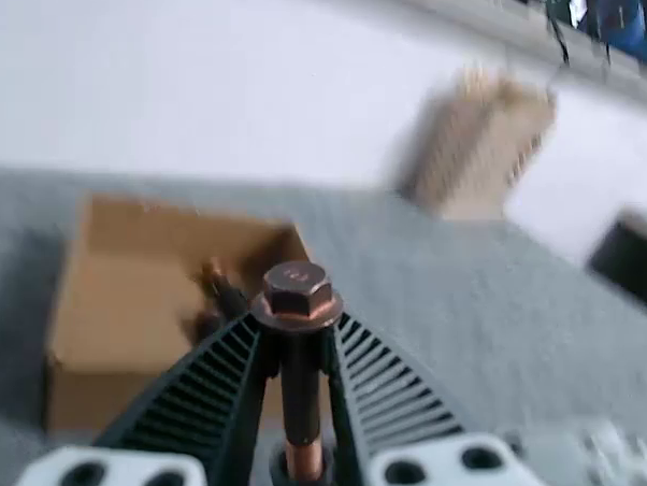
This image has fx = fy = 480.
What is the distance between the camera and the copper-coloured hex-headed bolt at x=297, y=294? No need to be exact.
11 centimetres from the camera.
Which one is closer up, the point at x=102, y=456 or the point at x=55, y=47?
It's the point at x=102, y=456.
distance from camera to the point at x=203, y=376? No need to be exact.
Roughly 10 centimetres from the viewpoint.
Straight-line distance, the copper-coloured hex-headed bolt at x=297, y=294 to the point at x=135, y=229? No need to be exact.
It comes to 27 centimetres.
